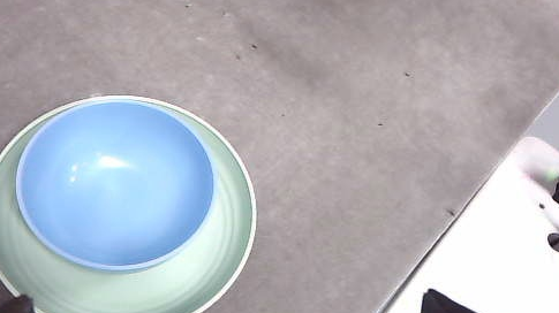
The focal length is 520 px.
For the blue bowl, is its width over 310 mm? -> no
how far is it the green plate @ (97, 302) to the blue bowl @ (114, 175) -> approximately 99 mm
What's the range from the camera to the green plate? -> approximately 372 mm
